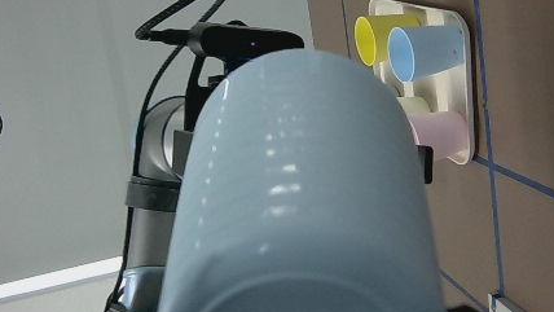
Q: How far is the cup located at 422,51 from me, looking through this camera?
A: 78.0 centimetres
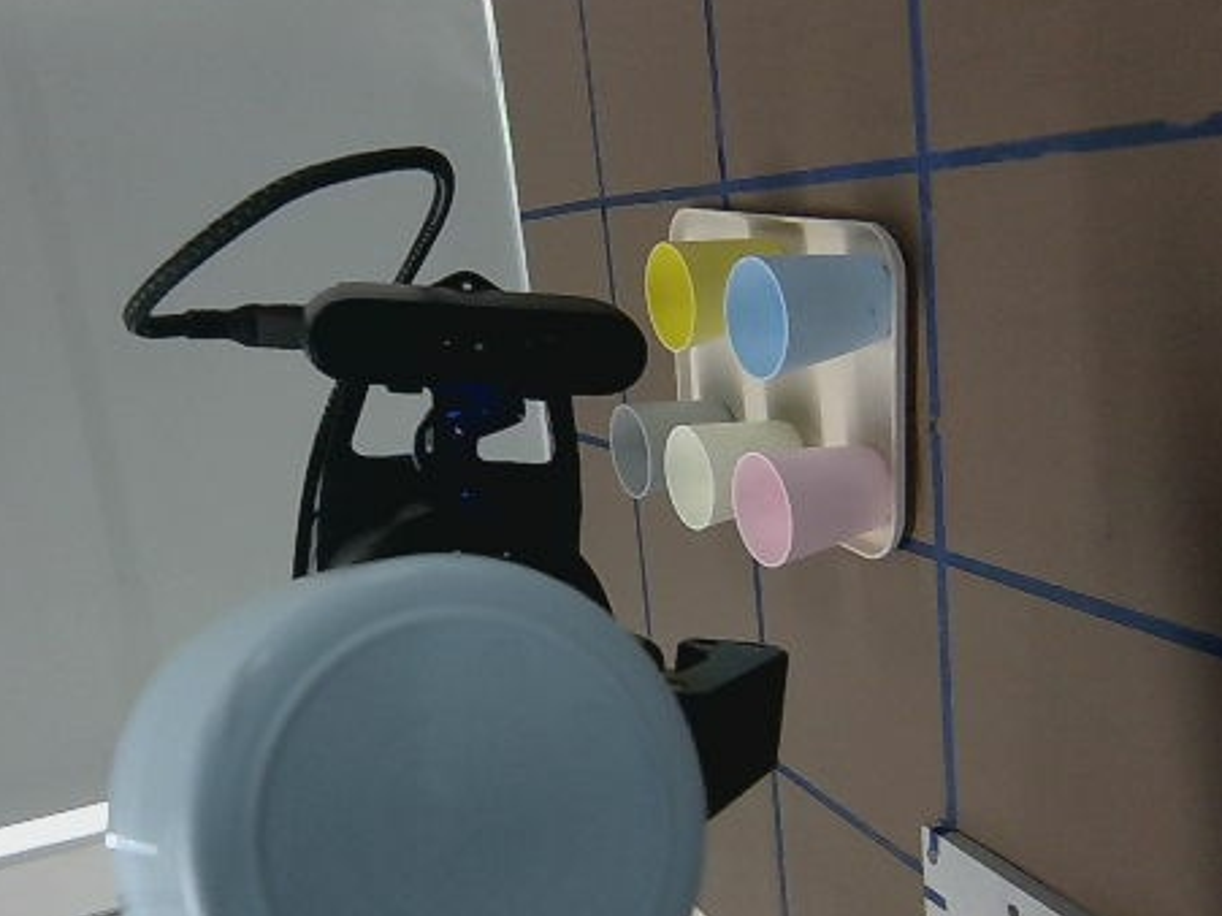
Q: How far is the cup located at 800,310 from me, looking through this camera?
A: 74.4 centimetres
